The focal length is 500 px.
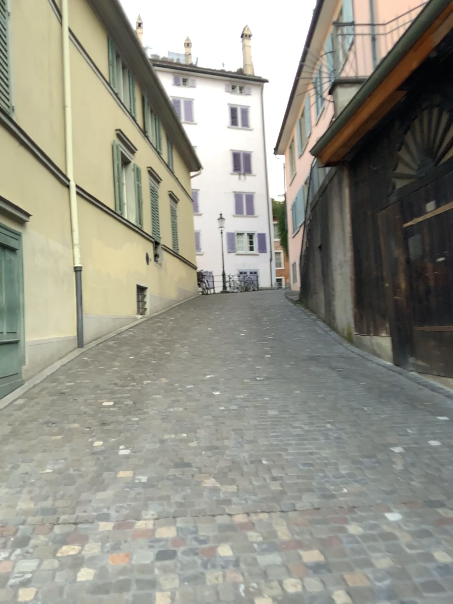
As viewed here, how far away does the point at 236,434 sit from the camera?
13.6 feet

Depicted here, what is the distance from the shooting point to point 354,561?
233 cm

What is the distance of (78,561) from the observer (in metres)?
2.37

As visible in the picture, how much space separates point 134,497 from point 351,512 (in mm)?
1265

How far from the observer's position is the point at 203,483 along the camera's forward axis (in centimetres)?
319

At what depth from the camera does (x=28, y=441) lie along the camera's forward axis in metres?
3.98

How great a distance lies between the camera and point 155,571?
90.4 inches

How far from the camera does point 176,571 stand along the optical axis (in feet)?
7.53

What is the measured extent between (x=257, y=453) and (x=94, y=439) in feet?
4.34

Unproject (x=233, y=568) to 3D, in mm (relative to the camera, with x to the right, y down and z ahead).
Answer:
(28, 1234, 2303)

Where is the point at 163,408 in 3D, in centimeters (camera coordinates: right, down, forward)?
(-63, 105, 488)

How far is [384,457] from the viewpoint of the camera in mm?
3576

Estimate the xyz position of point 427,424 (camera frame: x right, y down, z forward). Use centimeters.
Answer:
(171, 106, 428)

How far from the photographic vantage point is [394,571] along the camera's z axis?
2.26 m
